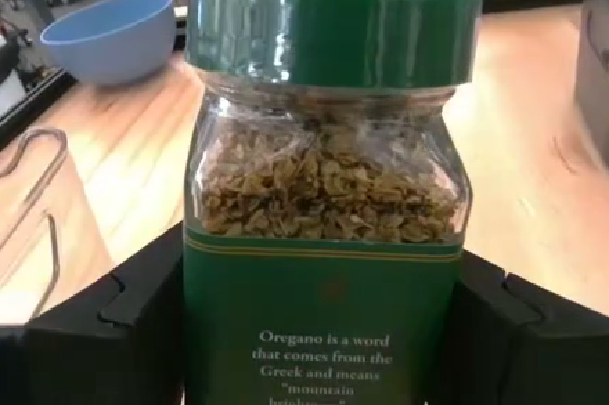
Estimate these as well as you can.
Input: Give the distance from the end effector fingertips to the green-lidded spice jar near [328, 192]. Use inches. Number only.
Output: 1.9
